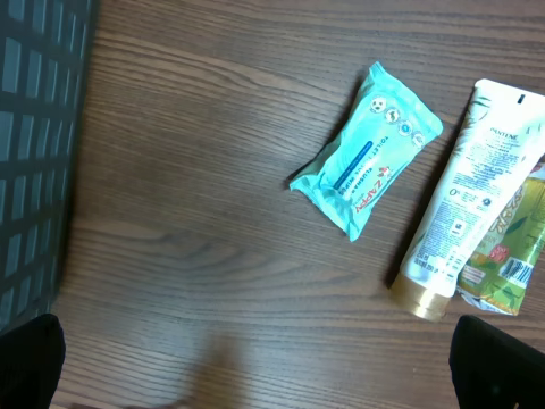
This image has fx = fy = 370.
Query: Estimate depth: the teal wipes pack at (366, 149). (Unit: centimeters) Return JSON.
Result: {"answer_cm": 31.0}
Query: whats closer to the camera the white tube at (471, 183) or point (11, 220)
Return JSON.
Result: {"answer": "point (11, 220)"}
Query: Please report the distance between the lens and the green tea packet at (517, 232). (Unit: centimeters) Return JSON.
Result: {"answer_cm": 31.3}
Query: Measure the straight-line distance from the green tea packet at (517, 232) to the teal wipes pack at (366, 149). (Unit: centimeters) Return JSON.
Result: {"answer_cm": 14.2}
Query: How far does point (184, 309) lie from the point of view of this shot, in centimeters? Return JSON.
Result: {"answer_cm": 35.6}
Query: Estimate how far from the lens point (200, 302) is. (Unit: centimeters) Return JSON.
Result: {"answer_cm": 35.6}
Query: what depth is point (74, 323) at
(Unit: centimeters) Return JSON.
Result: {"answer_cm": 35.2}
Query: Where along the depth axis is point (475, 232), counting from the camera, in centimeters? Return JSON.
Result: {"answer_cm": 31.3}
